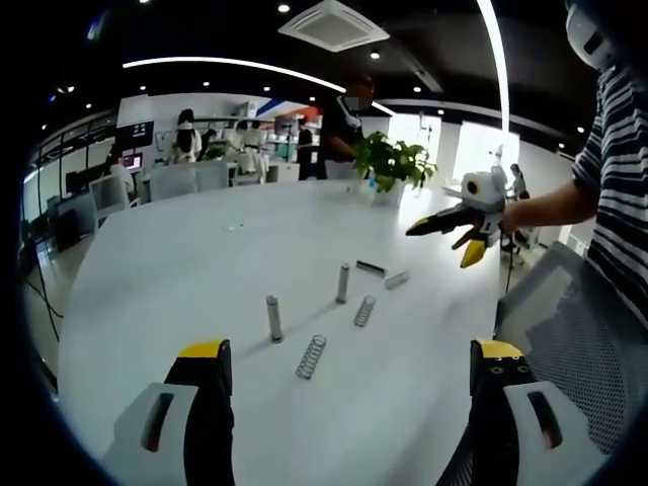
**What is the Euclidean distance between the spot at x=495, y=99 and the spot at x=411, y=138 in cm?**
Approximately 211.5 cm.

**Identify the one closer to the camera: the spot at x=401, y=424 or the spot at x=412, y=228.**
The spot at x=401, y=424.

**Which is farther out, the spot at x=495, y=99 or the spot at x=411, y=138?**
The spot at x=411, y=138.

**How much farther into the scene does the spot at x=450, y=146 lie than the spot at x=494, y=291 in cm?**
Approximately 313.9 cm.

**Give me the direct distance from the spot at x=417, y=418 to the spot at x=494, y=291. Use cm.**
Approximately 33.7 cm.

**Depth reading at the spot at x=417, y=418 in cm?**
Approximately 14.2 cm.

